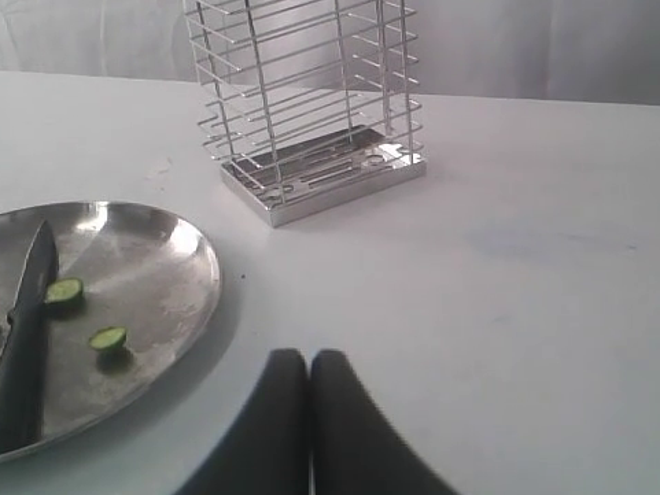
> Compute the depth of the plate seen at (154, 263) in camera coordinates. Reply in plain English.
From the lens, the plate seen at (154, 263) is about 0.468 meters away.
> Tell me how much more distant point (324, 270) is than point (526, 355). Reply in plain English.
Taking point (526, 355) as the reference, point (324, 270) is farther away by 0.078 meters.
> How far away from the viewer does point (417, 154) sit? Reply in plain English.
Relative to the camera, point (417, 154) sits at a depth of 0.577 meters.
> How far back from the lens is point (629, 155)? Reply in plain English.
The distance between the camera and point (629, 155) comes out to 0.572 meters.
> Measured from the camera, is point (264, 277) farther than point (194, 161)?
no
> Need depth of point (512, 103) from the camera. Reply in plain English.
Judging by eye, point (512, 103) is 0.688 meters from the camera.
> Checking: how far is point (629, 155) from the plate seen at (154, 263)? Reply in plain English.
The plate seen at (154, 263) lies at a distance from point (629, 155) of about 0.393 meters.
